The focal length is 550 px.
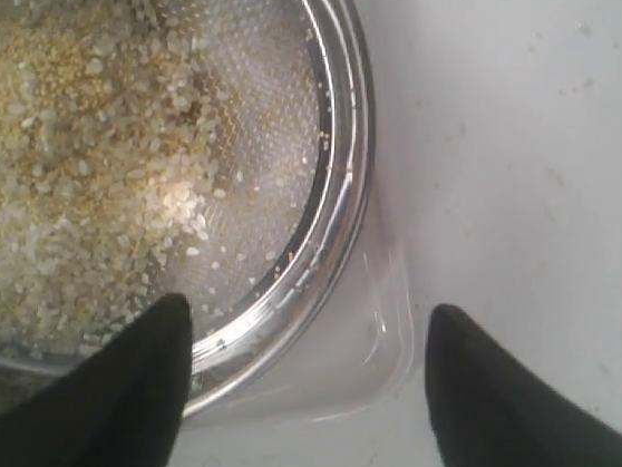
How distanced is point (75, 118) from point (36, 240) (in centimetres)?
5.1

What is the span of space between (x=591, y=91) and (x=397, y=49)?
78 millimetres

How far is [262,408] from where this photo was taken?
8.2cm

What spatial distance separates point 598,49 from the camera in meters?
0.21

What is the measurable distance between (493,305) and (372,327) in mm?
52

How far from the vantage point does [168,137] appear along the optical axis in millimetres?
212

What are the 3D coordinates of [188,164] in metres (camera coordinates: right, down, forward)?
(-0.048, -0.027, 0.215)

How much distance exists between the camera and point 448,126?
0.713ft

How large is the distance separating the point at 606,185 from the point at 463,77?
0.07 meters

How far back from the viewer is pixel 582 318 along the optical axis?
236 millimetres

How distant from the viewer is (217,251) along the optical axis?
0.22 m

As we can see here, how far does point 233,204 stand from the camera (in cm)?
21.9

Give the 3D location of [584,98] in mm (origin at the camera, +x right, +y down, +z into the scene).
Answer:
(108, -53, 216)

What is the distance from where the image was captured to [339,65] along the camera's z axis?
8.31 inches

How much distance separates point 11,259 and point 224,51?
0.385 ft

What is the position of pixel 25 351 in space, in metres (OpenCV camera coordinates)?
(-0.117, 0.048, 0.230)

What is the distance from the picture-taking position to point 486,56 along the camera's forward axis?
0.21m

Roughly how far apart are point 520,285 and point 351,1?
13.4cm
